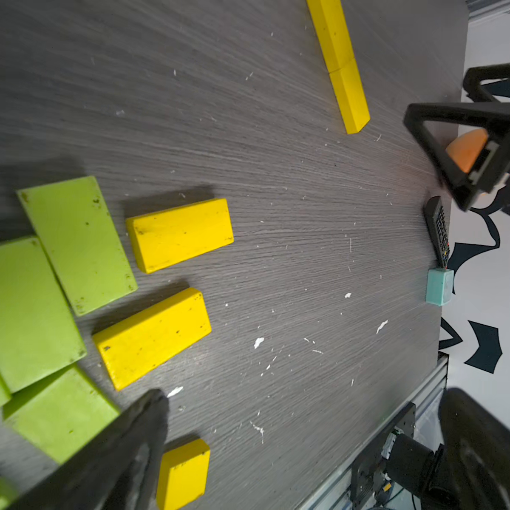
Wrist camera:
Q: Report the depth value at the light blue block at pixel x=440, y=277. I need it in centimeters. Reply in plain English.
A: The z-distance from the camera to the light blue block at pixel x=440, y=277 is 52.9 centimeters.
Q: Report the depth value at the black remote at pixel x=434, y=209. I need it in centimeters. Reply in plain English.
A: The z-distance from the camera to the black remote at pixel x=434, y=209 is 48.2 centimeters.
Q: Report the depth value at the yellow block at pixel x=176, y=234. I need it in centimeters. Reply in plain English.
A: The z-distance from the camera to the yellow block at pixel x=176, y=234 is 17.2 centimeters.
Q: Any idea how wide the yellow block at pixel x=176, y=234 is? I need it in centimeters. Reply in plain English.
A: The real width of the yellow block at pixel x=176, y=234 is roughly 3.0 centimeters.
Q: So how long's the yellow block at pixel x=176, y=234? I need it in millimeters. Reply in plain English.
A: The estimate for the length of the yellow block at pixel x=176, y=234 is 61 millimeters.
